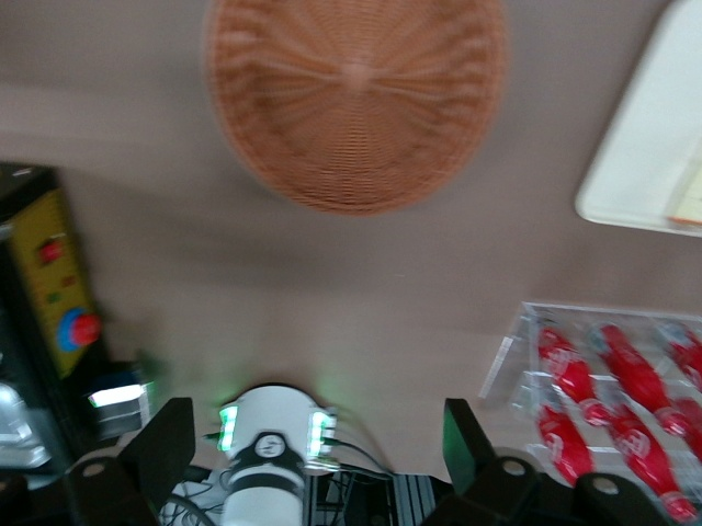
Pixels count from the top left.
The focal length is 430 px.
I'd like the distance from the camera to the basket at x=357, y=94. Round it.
around 47 cm
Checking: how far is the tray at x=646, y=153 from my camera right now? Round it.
around 53 cm
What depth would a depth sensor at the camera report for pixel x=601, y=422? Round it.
around 53 cm
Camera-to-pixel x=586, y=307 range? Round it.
around 67 cm
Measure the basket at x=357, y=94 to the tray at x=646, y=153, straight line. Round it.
around 37 cm
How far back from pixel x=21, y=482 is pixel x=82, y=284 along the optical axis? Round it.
around 48 cm
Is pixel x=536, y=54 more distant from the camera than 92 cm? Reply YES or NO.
NO
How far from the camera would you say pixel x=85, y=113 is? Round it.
around 48 cm
